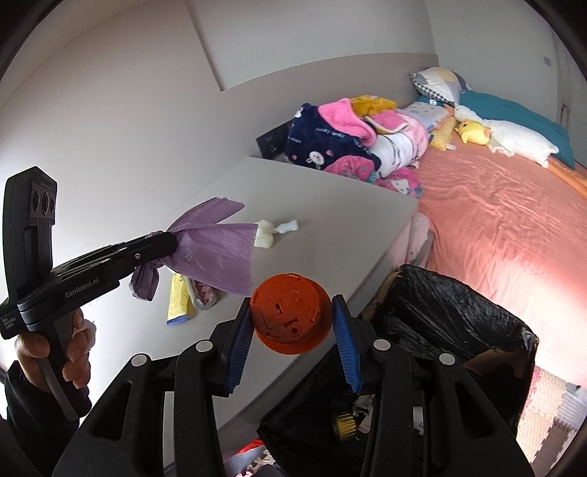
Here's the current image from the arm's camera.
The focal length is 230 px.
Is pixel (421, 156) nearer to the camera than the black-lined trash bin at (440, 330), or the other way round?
black-lined trash bin at (440, 330)
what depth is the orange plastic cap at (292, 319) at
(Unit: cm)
10.2
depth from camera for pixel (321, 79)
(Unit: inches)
26.3
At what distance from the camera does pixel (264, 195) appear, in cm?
44.7
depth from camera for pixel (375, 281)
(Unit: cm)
30.1
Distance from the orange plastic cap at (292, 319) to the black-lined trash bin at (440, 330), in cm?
40.5
